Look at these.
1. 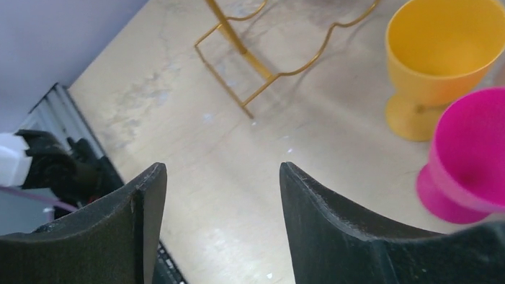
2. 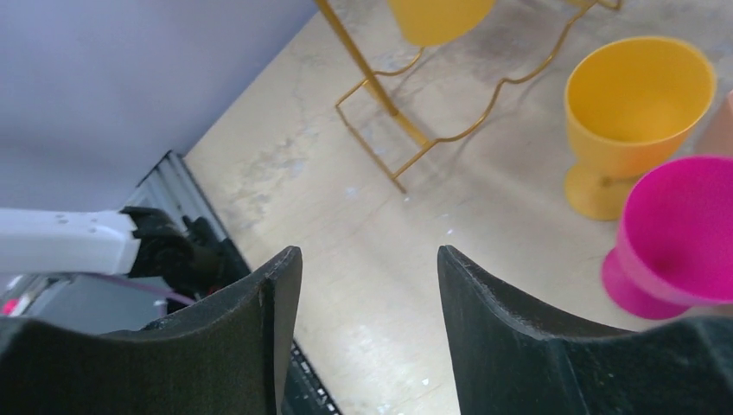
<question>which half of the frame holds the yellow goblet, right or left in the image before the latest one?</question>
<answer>Right</answer>
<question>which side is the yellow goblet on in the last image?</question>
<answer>Right</answer>
